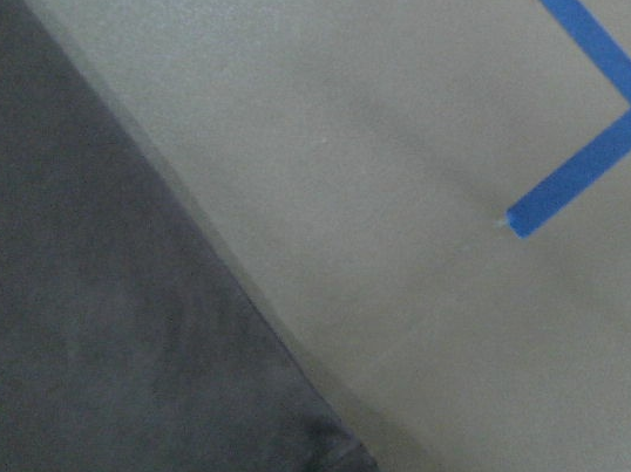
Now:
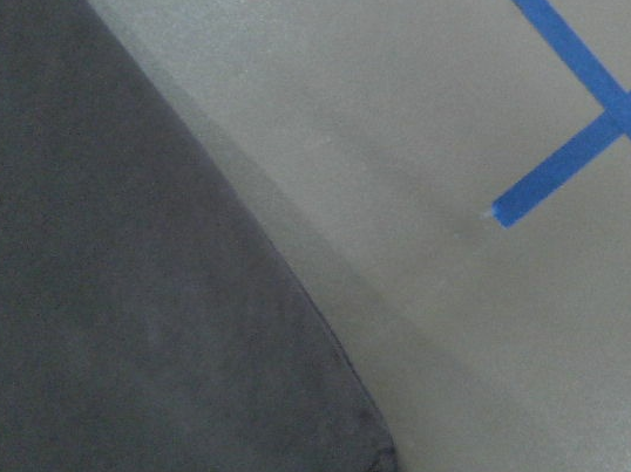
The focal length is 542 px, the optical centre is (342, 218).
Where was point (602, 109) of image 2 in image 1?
[628, 105]
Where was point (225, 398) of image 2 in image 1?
[207, 431]
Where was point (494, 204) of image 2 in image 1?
[509, 212]
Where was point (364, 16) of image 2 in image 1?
[363, 4]
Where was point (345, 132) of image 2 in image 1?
[342, 132]
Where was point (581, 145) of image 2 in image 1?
[605, 146]
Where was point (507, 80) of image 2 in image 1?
[522, 73]
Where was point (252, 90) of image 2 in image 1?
[239, 86]
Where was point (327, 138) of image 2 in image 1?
[322, 139]
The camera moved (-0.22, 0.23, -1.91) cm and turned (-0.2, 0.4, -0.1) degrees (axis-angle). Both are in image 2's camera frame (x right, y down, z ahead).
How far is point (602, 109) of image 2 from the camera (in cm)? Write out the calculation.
Match in image 1: (628, 105)
Lens distortion: small
With the camera's turn undone = (628, 105) rotated by (0.2, -0.4, 0.1) degrees = (624, 104)
Parallax in x = 624 - 602 = 22 px
Pixels from centre = 624 - 342 = 282 px
Depth = (focal length × move right - pixels from centre × move ahead) / parallax = (542 × (-0.22) - 282 × (-1.91)) / 22 = (-119.24 - (-538.62)) / 22 = 419.38 / 22 = 19.1 cm
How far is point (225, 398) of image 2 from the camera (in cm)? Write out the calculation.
Match in image 1: (207, 431)
Lens distortion: small
With the camera's turn undone = (207, 431) rotated by (0.2, -0.4, 0.1) degrees = (203, 429)
Parallax in y = 429 - 398 = 31 px
Pixels from centre = 429 - 218 = 211 px
Depth = (focal length × move down - pixels from centre × move ahead) / parallax = (542 × 0.23 - 211 × (-1.91)) / 31 = (124.66 - (-403.01)) / 31 = 527.67 / 31 = 17.0 cm
